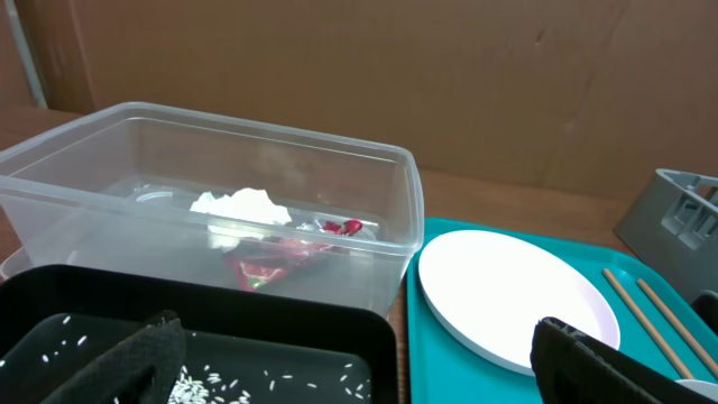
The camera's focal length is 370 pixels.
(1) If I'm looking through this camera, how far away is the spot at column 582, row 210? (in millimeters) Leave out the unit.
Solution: 581
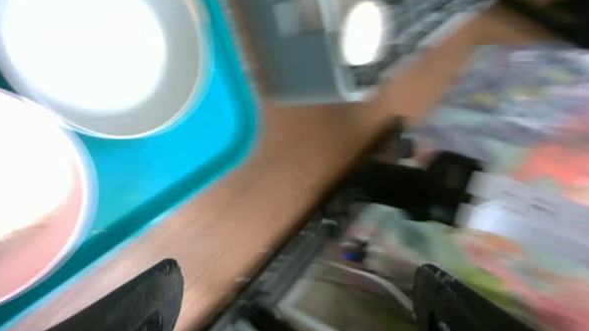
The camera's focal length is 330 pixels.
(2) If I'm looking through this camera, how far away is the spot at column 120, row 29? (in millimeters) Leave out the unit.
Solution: 233
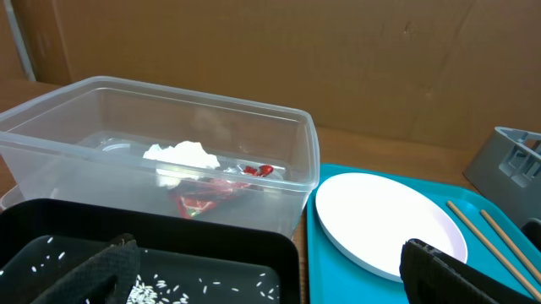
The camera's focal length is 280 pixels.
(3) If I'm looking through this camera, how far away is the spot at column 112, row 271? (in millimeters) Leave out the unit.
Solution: 80
